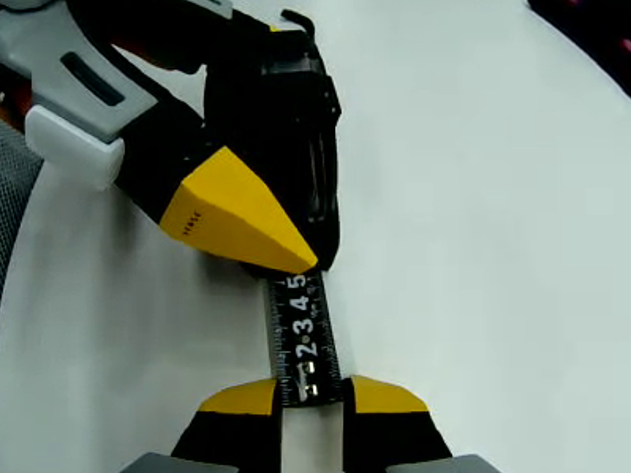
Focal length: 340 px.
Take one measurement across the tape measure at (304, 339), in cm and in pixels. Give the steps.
Real size ≈ 2.2 cm
Endpoints: (273, 345), (332, 334)
Apparent size = √((332 - 273)² + (345 - 334)²) = 60 px
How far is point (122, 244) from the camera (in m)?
0.17
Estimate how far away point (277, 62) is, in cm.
11.1
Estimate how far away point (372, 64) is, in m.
0.24
